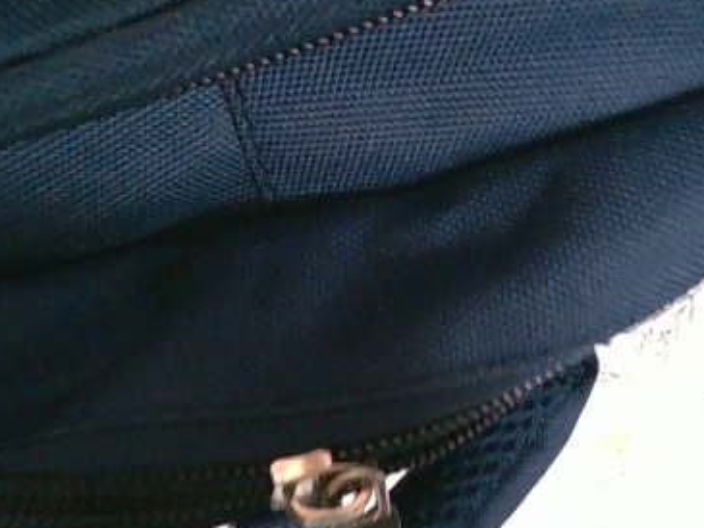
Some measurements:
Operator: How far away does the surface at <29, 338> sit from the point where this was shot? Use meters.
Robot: 0.115 meters
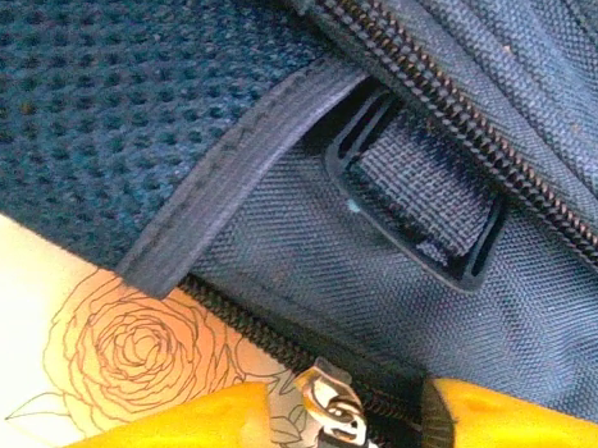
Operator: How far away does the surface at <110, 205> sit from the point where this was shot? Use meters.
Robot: 0.073 meters
